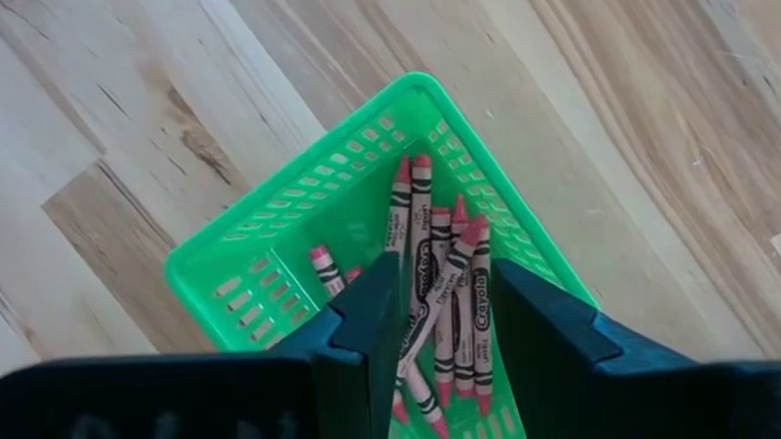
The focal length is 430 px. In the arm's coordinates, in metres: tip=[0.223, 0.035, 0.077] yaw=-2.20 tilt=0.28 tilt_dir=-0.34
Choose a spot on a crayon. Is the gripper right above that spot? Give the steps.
Crayon: at (441, 216)
Going straight down, the gripper lands at: (455, 226)
Offset right in the picture ≈ -0.007 m
Offset up in the picture ≈ 0.004 m
Picture right, in the arm's axes = (cos(yaw), sin(yaw)) = (cos(-2.20), sin(-2.20)) = (-0.589, -0.808)
Picture up, in the arm's axes = (-sin(yaw), cos(yaw)) = (0.808, -0.589)
Move = offset right × picture right + offset up × picture up = -0.007 × (-0.589, -0.808) + 0.004 × (0.808, -0.589) = (0.007, 0.003) m
Goal = tip + move = (0.223, 0.035) + (0.007, 0.003) = (0.230, 0.038) m
Distance to move = √(0.007² + 0.003²) = 0.008 m
Lined up (within 0.02 m)? 0.008 < 0.02, so yes
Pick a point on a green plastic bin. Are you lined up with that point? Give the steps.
Green plastic bin: at (242, 279)
Going straight down, the gripper lands at: (455, 226)
Offset right in the picture ≈ -0.085 m
Offset up in the picture ≈ -0.020 m
Picture right, in the arm's axes = (cos(yaw), sin(yaw)) = (cos(-2.20), sin(-2.20)) = (-0.589, -0.808)
Picture up, in the arm's axes = (-sin(yaw), cos(yaw)) = (0.808, -0.589)
Move = offset right × picture right + offset up × picture up = -0.085 × (-0.589, -0.808) + (-0.020) × (0.808, -0.589) = (0.034, 0.080) m
Goal = tip + move = (0.223, 0.035) + (0.034, 0.080) = (0.257, 0.115) m
Distance to move = √(0.034² + 0.080²) = 0.087 m
Lined up (within 0.02 m)? 0.087 ≥ 0.02, so no
